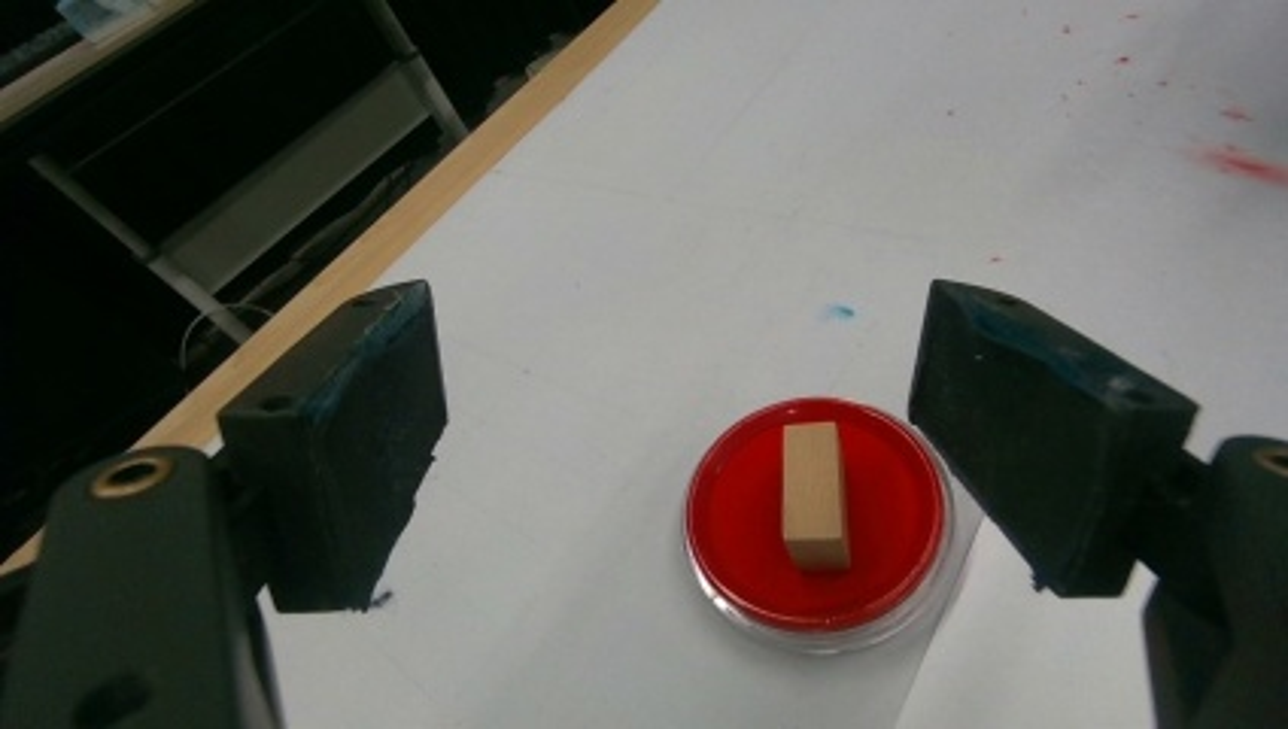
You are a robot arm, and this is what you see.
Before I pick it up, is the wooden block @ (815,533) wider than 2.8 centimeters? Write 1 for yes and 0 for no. 0
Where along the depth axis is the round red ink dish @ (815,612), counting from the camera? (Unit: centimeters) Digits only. 17.7
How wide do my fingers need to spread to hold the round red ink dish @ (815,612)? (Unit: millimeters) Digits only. 75
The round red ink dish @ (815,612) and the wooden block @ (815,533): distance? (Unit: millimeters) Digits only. 26
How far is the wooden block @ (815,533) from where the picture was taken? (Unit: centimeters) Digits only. 16.7
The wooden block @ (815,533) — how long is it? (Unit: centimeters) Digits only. 3.9
